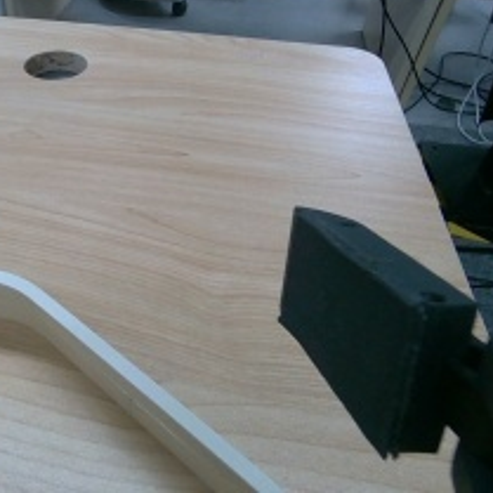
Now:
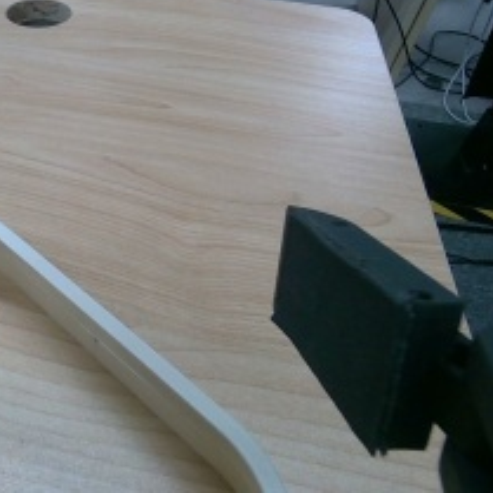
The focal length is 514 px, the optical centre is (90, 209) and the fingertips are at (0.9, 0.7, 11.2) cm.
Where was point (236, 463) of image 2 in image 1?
out of view
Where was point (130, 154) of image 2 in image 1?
[152, 204]
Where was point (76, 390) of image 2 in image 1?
[113, 449]
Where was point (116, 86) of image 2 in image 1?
[134, 135]
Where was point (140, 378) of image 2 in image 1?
[176, 437]
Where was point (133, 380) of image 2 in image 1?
[167, 438]
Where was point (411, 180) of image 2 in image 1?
[431, 220]
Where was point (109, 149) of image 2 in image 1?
[132, 200]
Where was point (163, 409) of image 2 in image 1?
[200, 467]
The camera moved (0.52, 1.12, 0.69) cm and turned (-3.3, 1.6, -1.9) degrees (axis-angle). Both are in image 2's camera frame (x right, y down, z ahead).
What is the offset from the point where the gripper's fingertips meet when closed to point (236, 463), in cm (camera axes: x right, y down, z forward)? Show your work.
In image 1: out of view, so can't triangulate
Estimated depth ≈ 14.5 cm
Right of the camera = (x - centre x) × depth / focal length = (236 - 90) × 14.5 / 514 = 4.1 cm
Down from the camera = (y - centre y) × depth / focal length = (463 - 209) × 14.5 / 514 = 7.2 cm
Offset = (right, down, depth) - fingertips = (4.1, 7.2, 14.5) - (0.9, 0.7, 11.2) = (3.2, 6.5, 3.3) cm
Would closing now pinch that exact spot? no
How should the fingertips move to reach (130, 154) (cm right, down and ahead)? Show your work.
In image 1: (152, 204)
Lens distortion: small
With the camera's turn undone = (152, 204) rotated by (3.3, -1.6, 1.9) degrees = (138, 176)
Disparity in y = 176 - 154 = 22 px
Pixels from centre = 176 - 209 = -33 px
Depth = (focal length × move down - pixels from centre × move ahead) / disparity = (514 × 1.12 - (-33) × 0.69) / 22 = (575.68 - (-22.77)) / 22 = 598.45 / 22 = 27.2 cm
Right of the camera = (x - centre x) × depth / focal length = (130 - 90) × 27.2 / 514 = 2.1 cm
Down from the camera = (y - centre y) × depth / focal length = (154 - 209) × 27.2 / 514 = -2.9 cm
Offset = (right, down, depth) - fingertips = (2.1, -2.9, 27.2) - (0.9, 0.7, 11.2) = (1.2, -3.6, 16.0) cm
Would closing now pinch that exact spot? no
